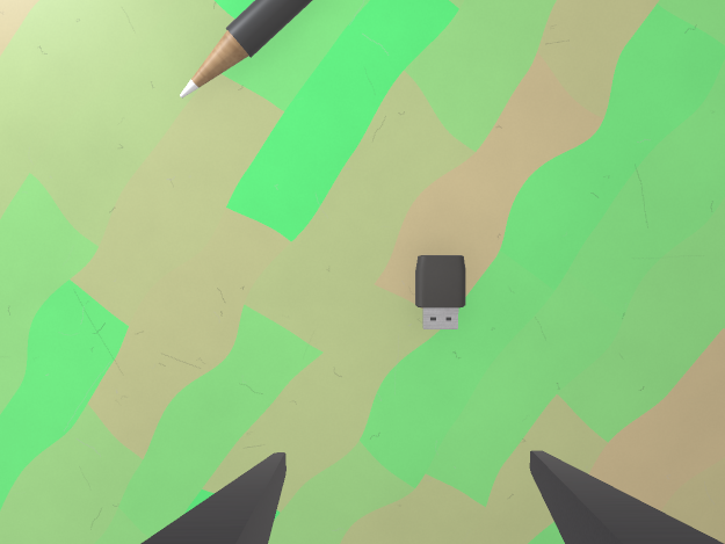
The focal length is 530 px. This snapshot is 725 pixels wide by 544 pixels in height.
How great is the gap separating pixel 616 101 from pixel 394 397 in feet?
0.49

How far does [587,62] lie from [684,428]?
156 millimetres

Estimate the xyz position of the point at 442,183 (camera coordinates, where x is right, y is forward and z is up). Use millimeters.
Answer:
(32, 212, 35)

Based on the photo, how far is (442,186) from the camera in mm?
212

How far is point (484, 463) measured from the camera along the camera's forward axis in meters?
0.22

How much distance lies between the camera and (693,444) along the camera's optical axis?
222mm

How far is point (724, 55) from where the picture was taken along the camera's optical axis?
0.20 m

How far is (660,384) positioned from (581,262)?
2.44 inches

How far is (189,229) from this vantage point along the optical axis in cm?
21.5

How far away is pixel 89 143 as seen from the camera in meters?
0.21

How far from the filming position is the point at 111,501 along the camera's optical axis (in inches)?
8.99

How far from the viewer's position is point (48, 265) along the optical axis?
0.714 ft

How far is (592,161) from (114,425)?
0.23 m

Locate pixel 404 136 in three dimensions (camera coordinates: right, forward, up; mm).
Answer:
(17, 210, 54)

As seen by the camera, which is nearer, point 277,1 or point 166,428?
point 277,1
